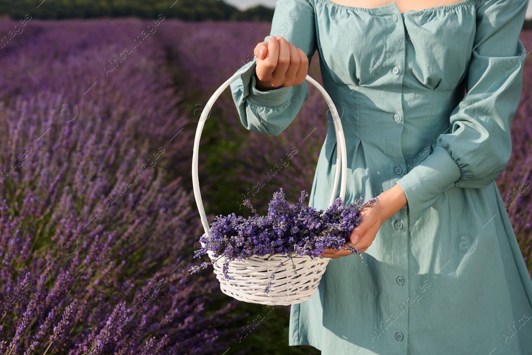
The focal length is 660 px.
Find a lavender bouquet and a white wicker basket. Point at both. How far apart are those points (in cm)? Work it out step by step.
Lavender bouquet: pixel (282, 231), depth ≈ 100.6 cm
White wicker basket: pixel (265, 266), depth ≈ 100.2 cm
Gap in the image plane ≈ 5.7 cm
Depth gap = 100.6 - 100.2 = 0.4 cm
Straight-line distance = √(gap in the image plane² + depth gap²) = √(5.7² + 0.4²) = 5.7 cm
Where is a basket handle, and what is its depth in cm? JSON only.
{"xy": [339, 148], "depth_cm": 109.0}
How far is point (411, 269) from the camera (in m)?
1.072
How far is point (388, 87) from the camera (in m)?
1.087
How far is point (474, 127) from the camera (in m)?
1.040
